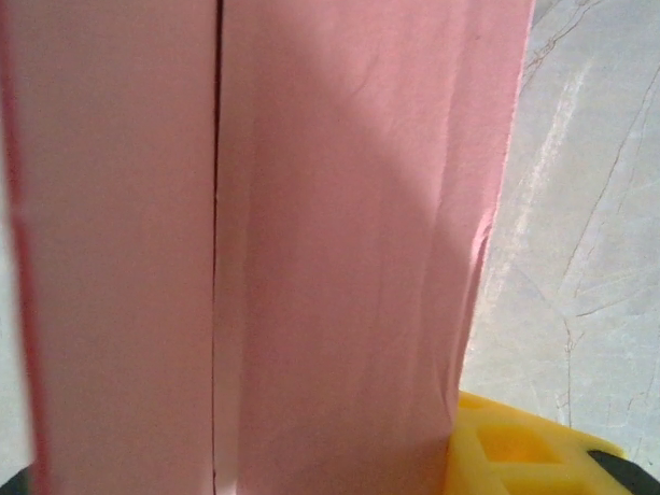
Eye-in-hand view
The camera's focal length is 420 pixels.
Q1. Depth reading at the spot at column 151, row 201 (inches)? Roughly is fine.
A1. 2 inches

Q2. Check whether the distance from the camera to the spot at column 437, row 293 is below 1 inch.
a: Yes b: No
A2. b

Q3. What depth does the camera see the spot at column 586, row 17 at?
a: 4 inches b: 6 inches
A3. b

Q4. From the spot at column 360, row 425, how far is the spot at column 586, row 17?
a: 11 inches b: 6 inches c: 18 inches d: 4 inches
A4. b

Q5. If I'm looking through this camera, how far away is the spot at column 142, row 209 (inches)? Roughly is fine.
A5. 2 inches

